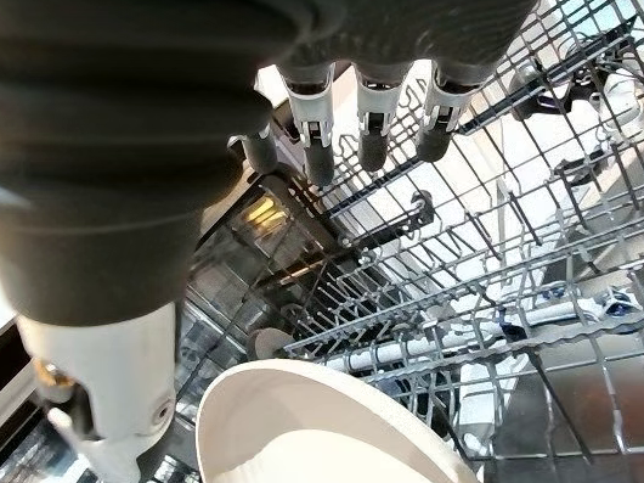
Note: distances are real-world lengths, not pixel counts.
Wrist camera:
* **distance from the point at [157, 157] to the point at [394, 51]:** 54 millimeters
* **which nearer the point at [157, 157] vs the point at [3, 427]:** The point at [157, 157]
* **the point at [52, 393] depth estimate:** 69 millimeters
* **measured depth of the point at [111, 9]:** 42 millimeters
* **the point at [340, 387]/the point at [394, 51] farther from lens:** The point at [340, 387]
